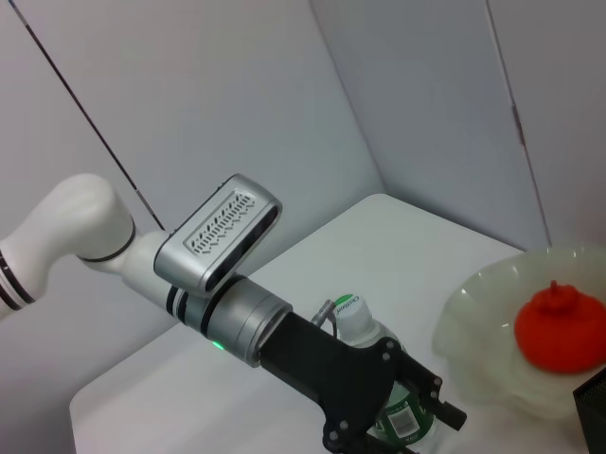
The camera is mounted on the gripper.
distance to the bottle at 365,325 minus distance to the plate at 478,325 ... -5.2 inches
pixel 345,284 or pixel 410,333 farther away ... pixel 345,284
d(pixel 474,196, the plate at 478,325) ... 8.1 inches
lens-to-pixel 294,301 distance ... 32.7 inches
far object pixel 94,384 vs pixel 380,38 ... pixel 94,384
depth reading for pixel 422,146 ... 31.4 inches
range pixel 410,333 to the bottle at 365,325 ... 8.7 inches
